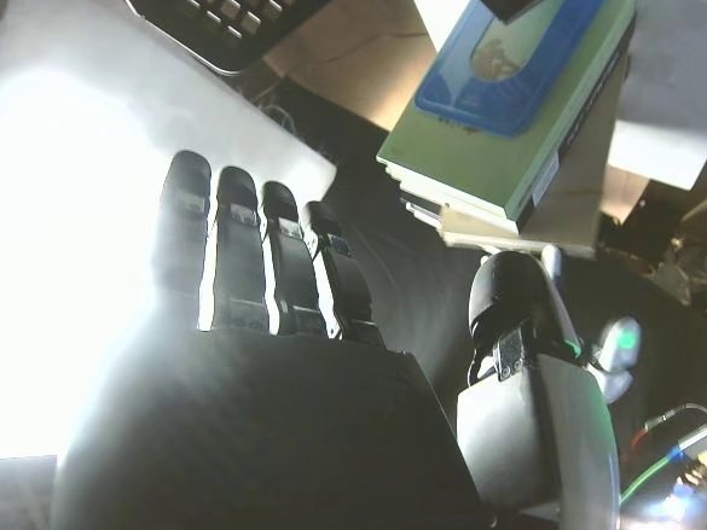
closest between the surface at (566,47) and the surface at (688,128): the surface at (566,47)
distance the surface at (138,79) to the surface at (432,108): 446 mm
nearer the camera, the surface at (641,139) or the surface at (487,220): the surface at (487,220)
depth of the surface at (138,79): 612 mm
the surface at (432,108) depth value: 436 mm
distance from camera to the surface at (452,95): 428 mm
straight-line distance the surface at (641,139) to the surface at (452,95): 350 mm
